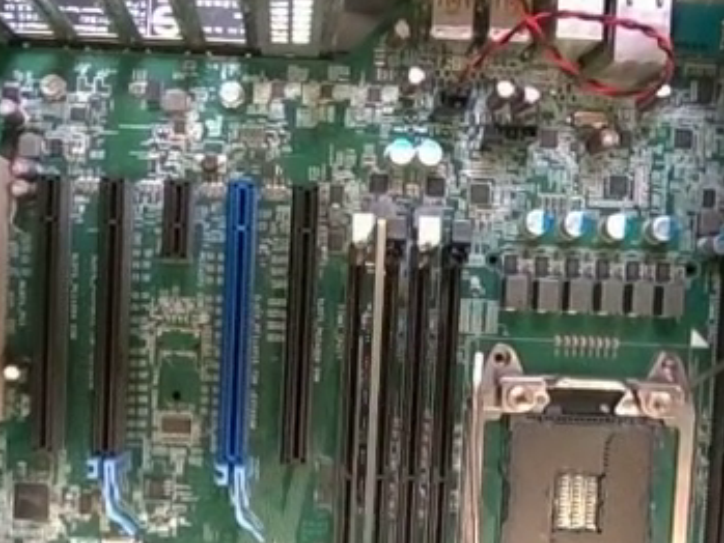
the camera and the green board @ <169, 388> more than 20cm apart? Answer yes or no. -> yes
